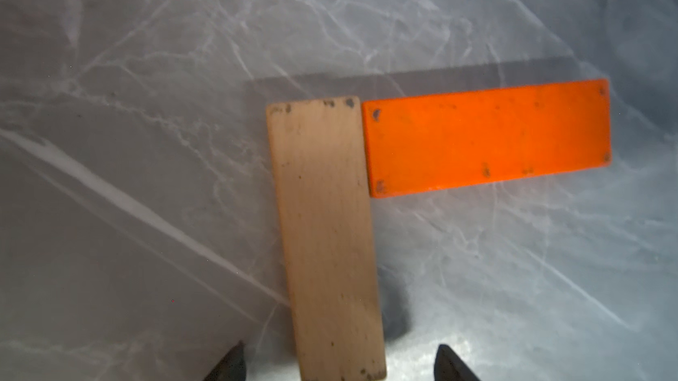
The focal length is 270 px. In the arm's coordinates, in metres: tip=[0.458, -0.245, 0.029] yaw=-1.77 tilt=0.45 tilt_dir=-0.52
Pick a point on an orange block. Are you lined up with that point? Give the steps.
Orange block: pixel (455, 139)
Where the gripper would land: (342, 360)
Offset right in the picture: about 0.037 m
Offset up in the picture: about 0.071 m
Picture right, in the arm's axes = (cos(yaw), sin(yaw)) = (cos(-1.77), sin(-1.77)) = (-0.198, -0.980)
Picture up, in the arm's axes = (-sin(yaw), cos(yaw)) = (0.980, -0.198)
Move = offset right * picture right + offset up * picture up = 0.037 * (-0.198, -0.980) + 0.071 * (0.980, -0.198) = (0.062, -0.050) m
Goal = tip + move = (0.458, -0.245) + (0.062, -0.050) = (0.520, -0.295) m
Length of the move = sqrt(0.062^2 + (-0.050)^2) = 0.080 m
Lined up (within 0.02 m)? 0.080 >= 0.02, so no
